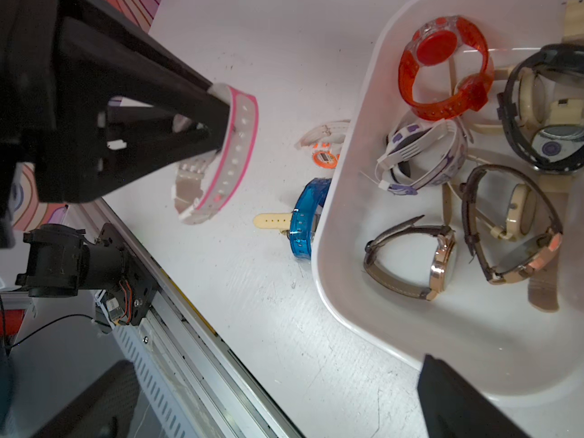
Pushing it away from the image centre, which direction does the white storage box at (524, 354) go: right or left? Answer: right
When the gripper slides sideways to push the watch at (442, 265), which side of the gripper trails, right or left, from the camera's view? Answer: left
If something struck the watch on its left as seen in the photo, would the watch move toward the middle or the edge of the frame? Answer: the edge
If air were blown at the white storage box at (524, 354) from the outside inward toward the photo's middle, which way would the white storage box at (524, 354) be pushed, left or right? Answer: left
